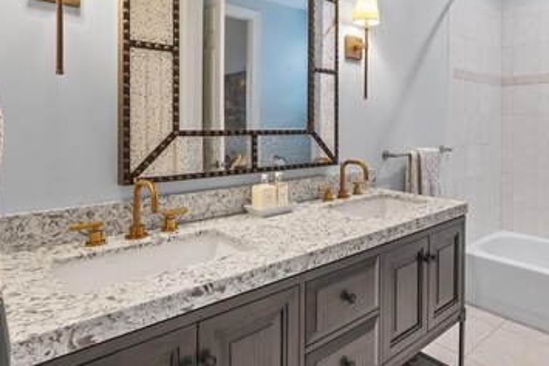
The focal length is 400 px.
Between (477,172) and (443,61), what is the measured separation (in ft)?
3.08

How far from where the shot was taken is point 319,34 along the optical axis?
1838 millimetres

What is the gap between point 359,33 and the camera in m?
2.02

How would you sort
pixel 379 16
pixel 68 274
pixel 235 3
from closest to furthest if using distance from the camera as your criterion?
pixel 68 274 → pixel 235 3 → pixel 379 16

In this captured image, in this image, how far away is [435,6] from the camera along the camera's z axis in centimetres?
237

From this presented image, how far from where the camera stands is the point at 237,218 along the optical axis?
5.27ft

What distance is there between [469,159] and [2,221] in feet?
8.70

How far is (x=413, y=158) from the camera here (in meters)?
2.22

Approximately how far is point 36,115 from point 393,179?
1.73 m

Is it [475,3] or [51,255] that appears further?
[475,3]

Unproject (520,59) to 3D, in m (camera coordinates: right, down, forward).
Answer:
(2.03, -1.01, 2.85)

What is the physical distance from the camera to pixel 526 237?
2948 millimetres

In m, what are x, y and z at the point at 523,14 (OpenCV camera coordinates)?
(2.04, -1.37, 2.78)

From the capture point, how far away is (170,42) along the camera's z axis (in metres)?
1.45

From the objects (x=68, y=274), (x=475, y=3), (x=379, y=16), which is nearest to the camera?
(x=68, y=274)

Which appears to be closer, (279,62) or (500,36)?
(279,62)

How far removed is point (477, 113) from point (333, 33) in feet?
5.19

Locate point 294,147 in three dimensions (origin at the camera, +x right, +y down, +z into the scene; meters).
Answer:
(0.11, -0.17, 1.85)

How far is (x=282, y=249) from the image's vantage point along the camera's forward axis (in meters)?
1.19

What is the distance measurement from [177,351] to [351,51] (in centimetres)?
158

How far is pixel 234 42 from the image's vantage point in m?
1.59

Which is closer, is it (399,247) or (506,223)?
(399,247)

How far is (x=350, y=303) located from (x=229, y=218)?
0.58m
